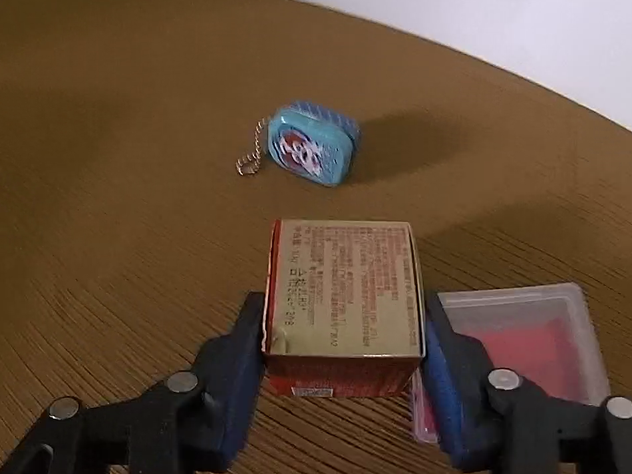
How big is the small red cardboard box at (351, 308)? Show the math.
Real size ≈ 4.1 cm
Opposite edges: (264, 308), (422, 308)
Apparent size = 422 − 264 = 158 px
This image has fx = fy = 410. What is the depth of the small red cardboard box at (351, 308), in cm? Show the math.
Distance = focal length × real size / apparent size = 410 × 4.1 / 158 = 10.6 cm
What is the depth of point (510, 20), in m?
0.264
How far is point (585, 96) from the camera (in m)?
0.269
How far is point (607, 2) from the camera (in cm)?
21.5
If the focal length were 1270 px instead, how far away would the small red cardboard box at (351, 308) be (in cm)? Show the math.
Distance = focal length × real size / apparent size = 1270 × 4.1 / 158 = 33.0 cm
